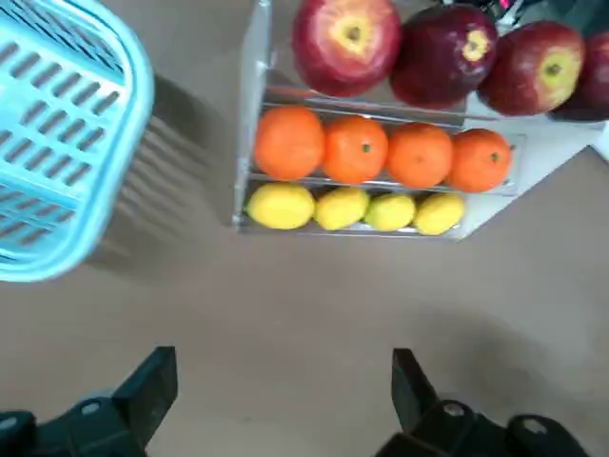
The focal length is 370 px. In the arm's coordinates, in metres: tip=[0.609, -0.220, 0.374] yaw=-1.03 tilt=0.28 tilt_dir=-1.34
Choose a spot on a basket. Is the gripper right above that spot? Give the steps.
Basket: at (56, 142)
Going straight down, the gripper lands at: (235, 221)
Error right in the image: about -0.205 m
Error up in the image: about 0.101 m
Image right, in the arm's axes = (cos(yaw), sin(yaw)) = (cos(-1.03), sin(-1.03)) = (0.515, -0.857)
Image up, in the arm's axes = (-sin(yaw), cos(yaw)) = (0.857, 0.515)
Move = error right * image right + error up * image up = -0.205 * (0.515, -0.857) + 0.101 * (0.857, 0.515) = (-0.019, 0.228) m
New position = tip + move = (0.609, -0.220) + (-0.019, 0.228) = (0.590, 0.008) m
Length of the move = sqrt((-0.019)^2 + 0.228^2) = 0.229 m
Lined up (within 0.02 m)? 0.229 >= 0.02, so no
